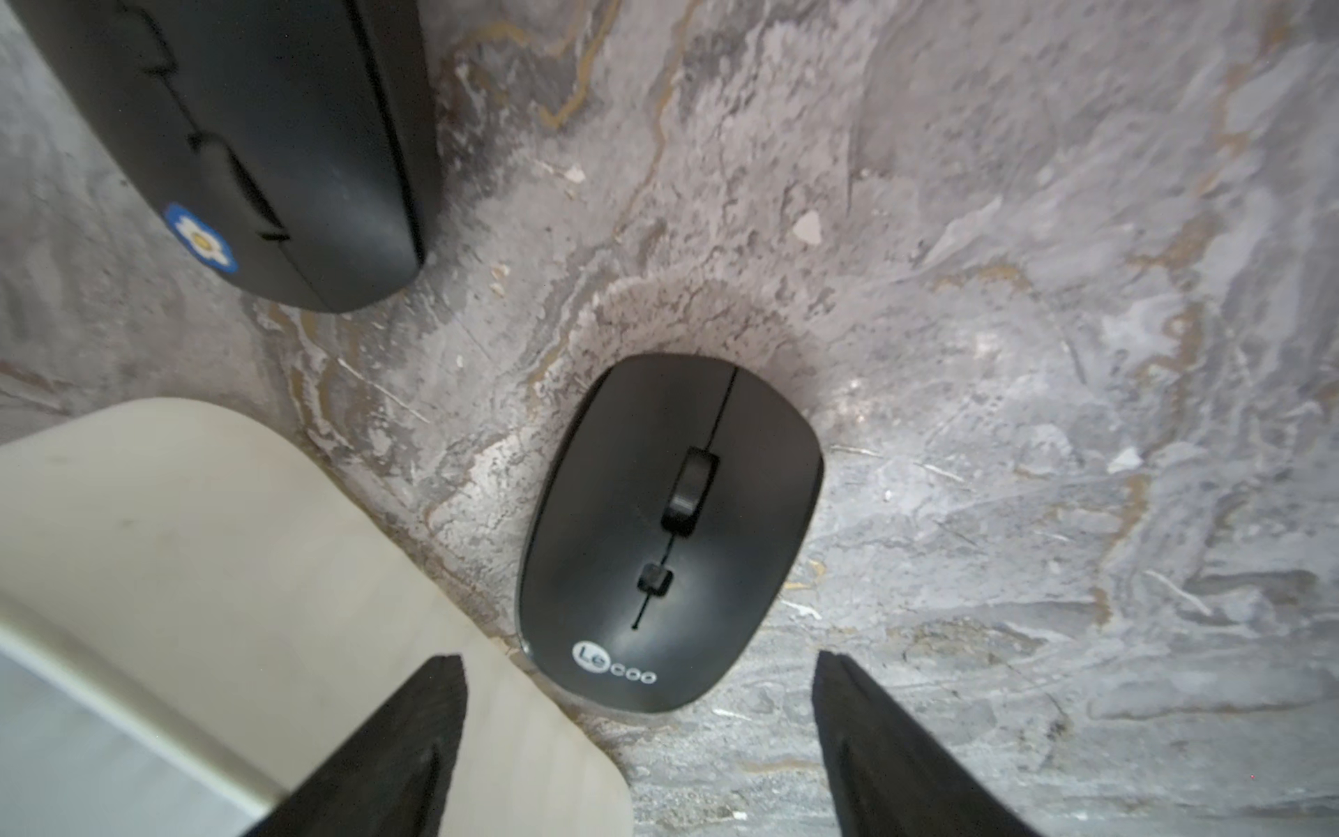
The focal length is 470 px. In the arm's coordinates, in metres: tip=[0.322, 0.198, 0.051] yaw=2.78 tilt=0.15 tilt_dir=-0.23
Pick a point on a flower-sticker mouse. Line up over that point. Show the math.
Flower-sticker mouse: pixel (238, 144)
Spot straight below the gripper: (654, 628)
Offset right in the image ≈ -0.068 m
Offset up in the image ≈ 0.090 m
Image right, in the arm's axes = (cos(yaw), sin(yaw)) = (cos(2.78), sin(2.78)) = (-0.935, 0.354)
Image up, in the arm's axes = (-sin(yaw), cos(yaw)) = (-0.354, -0.935)
Move = offset right · image right + offset up · image up = -0.068 · (-0.935, 0.354) + 0.090 · (-0.354, -0.935) = (0.032, -0.108) m
Target = tip + move = (0.322, 0.198) + (0.032, -0.108) = (0.354, 0.090) m
Distance to move = √(0.032² + (-0.108)²) = 0.113 m
Lined up already (within 0.02 m)? 0.113 ≥ 0.02, so no
